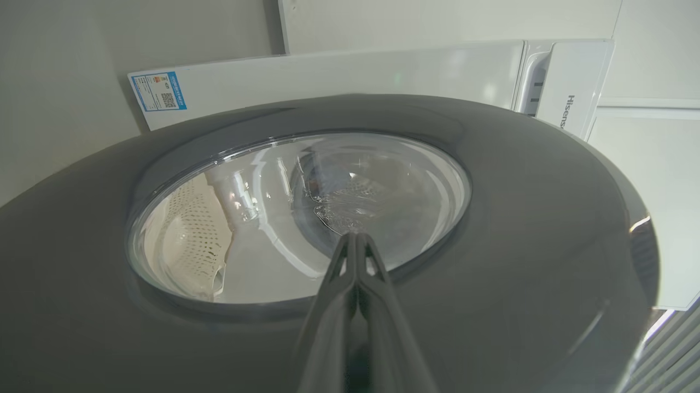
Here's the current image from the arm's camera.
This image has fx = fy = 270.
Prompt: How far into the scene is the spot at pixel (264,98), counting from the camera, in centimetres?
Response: 44.1

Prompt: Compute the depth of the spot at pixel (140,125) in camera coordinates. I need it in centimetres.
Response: 49.7

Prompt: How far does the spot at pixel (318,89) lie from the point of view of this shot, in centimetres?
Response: 43.9

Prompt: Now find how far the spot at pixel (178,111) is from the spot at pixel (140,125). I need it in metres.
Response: 0.093

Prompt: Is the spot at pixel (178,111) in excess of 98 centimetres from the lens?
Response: nope

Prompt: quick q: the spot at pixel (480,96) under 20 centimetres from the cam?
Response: nope

